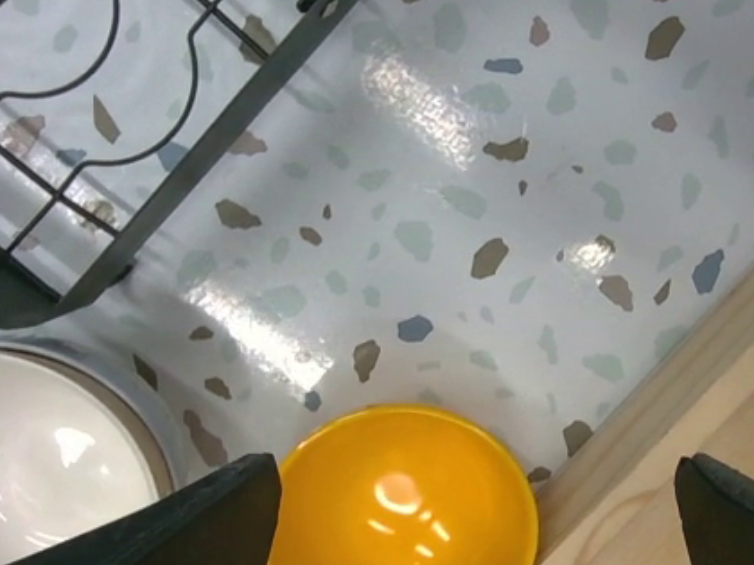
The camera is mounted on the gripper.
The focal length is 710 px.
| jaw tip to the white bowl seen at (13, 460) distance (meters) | 0.229 |
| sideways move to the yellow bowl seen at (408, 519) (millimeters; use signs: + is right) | -31 |
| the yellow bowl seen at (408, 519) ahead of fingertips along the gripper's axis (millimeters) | 74 |
